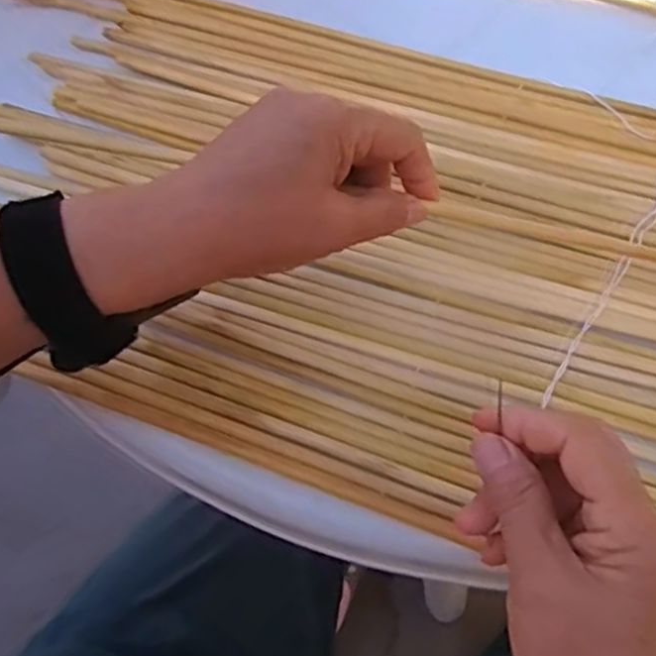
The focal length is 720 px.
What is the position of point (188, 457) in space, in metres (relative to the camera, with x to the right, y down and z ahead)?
(-0.074, 0.068, 0.404)

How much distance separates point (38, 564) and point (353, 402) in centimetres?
86.1

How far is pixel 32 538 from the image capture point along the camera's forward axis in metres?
1.082

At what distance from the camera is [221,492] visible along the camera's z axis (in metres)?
0.404

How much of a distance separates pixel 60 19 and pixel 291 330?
304 millimetres

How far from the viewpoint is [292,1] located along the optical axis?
1.666 feet

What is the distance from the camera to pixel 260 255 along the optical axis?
274 millimetres

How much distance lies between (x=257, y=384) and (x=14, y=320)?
0.502ft

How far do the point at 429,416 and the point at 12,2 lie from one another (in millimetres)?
429

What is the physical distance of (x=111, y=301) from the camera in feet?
0.867

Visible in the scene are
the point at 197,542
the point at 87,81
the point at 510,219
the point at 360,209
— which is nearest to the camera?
the point at 360,209

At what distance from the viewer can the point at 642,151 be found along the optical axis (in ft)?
1.410

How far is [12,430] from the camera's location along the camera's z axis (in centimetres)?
110.2

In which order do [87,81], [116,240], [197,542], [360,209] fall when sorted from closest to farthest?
[116,240]
[360,209]
[87,81]
[197,542]

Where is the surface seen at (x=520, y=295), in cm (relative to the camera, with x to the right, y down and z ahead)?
(11.0, -2.0, 40.2)

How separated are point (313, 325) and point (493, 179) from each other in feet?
0.473

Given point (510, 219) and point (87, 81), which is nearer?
point (510, 219)

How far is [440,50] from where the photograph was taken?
498 millimetres

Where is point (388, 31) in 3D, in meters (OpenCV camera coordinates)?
(0.045, -0.219, 0.502)

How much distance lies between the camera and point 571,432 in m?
0.266

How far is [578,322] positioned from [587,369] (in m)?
0.026

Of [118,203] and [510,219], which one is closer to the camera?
[118,203]

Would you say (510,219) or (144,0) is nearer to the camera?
(510,219)
